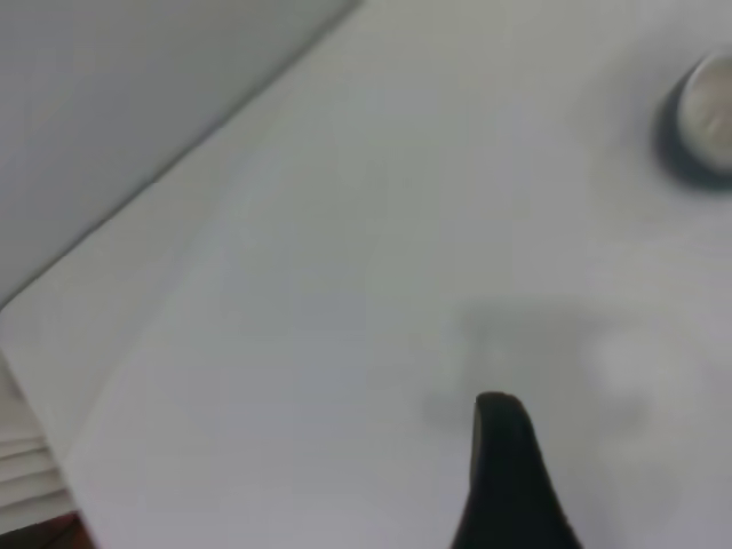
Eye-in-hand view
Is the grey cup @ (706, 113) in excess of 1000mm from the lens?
no

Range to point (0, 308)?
719mm

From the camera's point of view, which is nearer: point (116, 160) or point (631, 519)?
point (631, 519)

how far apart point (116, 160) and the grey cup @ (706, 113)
490mm

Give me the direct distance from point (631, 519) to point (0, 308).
624mm

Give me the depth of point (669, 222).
562mm

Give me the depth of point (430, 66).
626mm

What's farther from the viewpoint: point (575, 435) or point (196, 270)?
point (196, 270)

